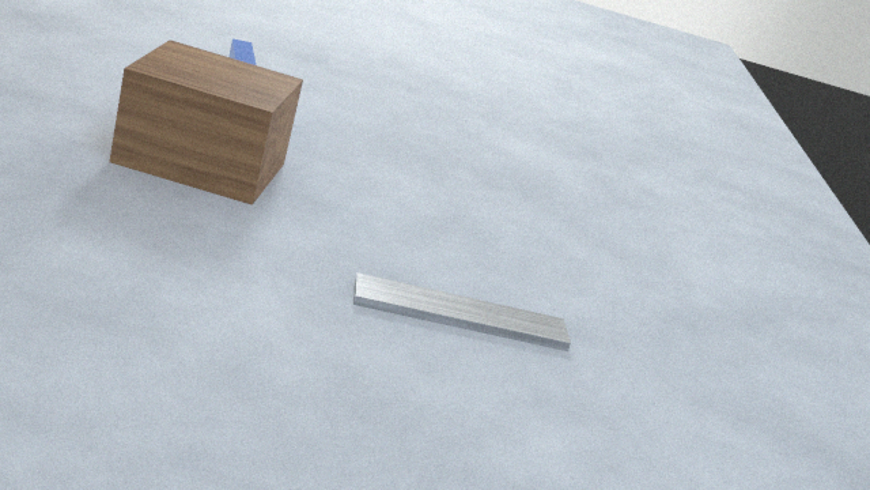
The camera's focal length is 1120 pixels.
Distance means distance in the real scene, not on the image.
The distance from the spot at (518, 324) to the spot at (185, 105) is 6.6 inches.
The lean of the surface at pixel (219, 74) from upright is 90 degrees.
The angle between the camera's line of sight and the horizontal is 23 degrees.
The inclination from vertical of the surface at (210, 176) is 0 degrees.
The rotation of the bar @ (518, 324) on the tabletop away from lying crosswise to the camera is 2 degrees.
